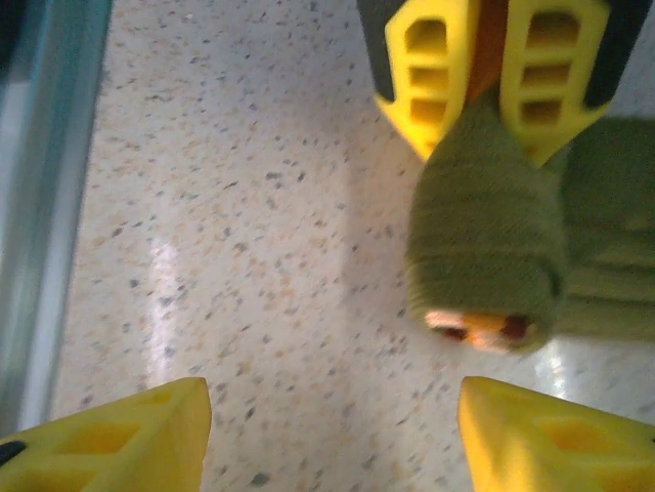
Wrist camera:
### Should the photographer's focus distance for the metal rail @ column 41, row 205 be set nearer or farther compared with that for the roll @ column 486, row 237?
Farther

### Pulling the roll @ column 486, row 237 toward the side edge of the photo it's closest to: left or right?
Right

### I want to add a text label beside the metal rail @ column 41, row 205 on its side facing the gripper. Should it go to the left or right of the metal rail @ column 41, row 205?
Right

### Suppose the robot is aiming for the metal rail @ column 41, row 205 but is positioned above the roll @ column 486, row 237 by mistake. To fix this, should it move left or right?
Left

